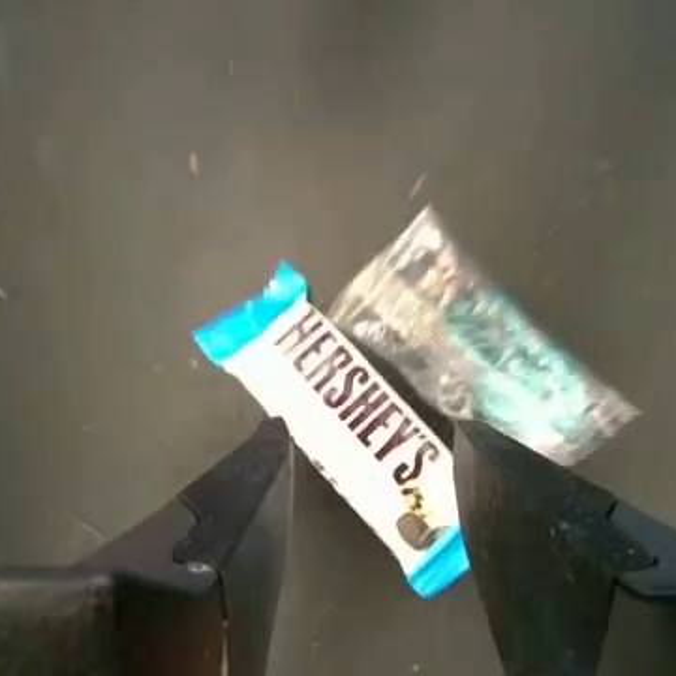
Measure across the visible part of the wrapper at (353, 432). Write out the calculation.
Real size ≈ 9.1 cm
Opposite edges: (243, 303), (466, 566)
Apparent size = sqrt((466 - 243)^2 + (566 - 303)^2) = 345 px
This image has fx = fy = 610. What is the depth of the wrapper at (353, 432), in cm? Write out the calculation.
Depth = focal length * real size / apparent size = 610 * 9.1 / 345 = 16.1 cm
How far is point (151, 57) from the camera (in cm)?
18.0
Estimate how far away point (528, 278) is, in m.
0.164
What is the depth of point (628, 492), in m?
0.157
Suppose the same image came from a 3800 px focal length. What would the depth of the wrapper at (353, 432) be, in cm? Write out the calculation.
Depth = focal length * real size / apparent size = 3800 * 9.1 / 345 = 100.2 cm
